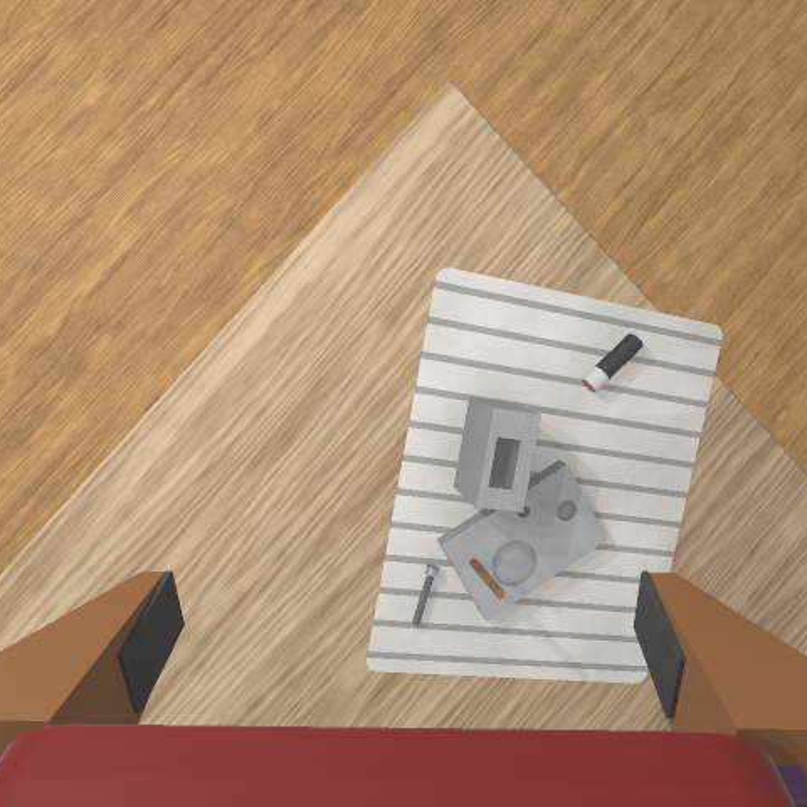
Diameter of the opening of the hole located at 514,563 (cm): 3.5
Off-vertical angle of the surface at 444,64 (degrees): 90
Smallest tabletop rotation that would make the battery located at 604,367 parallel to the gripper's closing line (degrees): 41
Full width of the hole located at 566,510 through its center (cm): 1.6
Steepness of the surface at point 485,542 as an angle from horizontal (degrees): 0
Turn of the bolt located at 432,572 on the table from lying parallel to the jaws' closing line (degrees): 72
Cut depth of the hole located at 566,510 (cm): 0.8
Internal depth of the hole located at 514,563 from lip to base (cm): 0.6
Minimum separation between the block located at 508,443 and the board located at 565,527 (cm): 0.6
